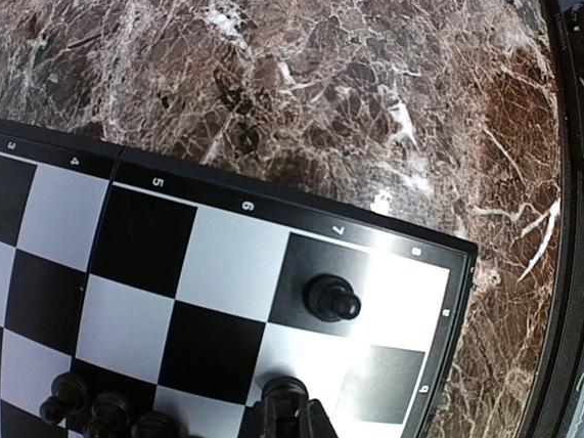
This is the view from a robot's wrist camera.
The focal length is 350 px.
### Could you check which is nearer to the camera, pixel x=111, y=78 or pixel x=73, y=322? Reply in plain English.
That's pixel x=73, y=322.

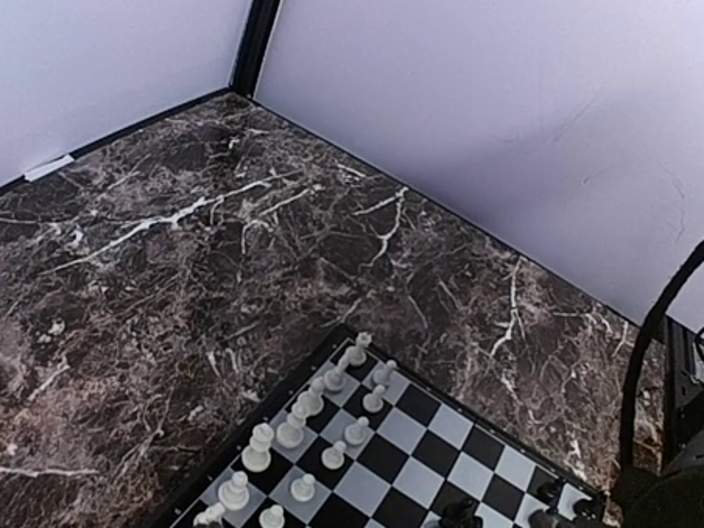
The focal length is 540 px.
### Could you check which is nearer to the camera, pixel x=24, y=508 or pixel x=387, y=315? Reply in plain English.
That's pixel x=24, y=508.

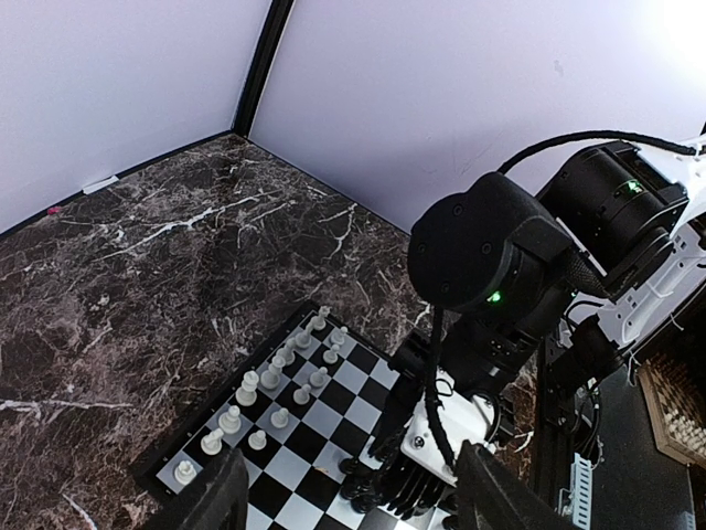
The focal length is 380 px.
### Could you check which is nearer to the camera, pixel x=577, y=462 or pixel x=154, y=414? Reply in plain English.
That's pixel x=154, y=414.

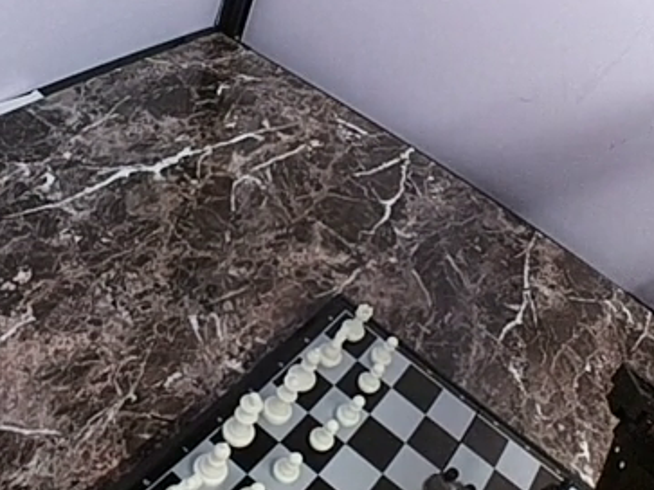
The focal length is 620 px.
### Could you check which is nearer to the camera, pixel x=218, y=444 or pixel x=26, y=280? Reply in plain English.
That's pixel x=218, y=444.

